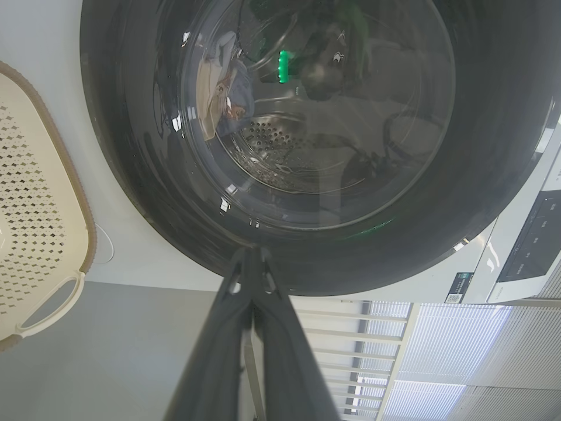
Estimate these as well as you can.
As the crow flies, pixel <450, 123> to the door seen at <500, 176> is 70 mm.
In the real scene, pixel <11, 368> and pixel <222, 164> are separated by 450 mm, point to point.
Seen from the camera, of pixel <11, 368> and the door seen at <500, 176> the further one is pixel <11, 368>.
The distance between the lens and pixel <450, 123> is 301 mm.
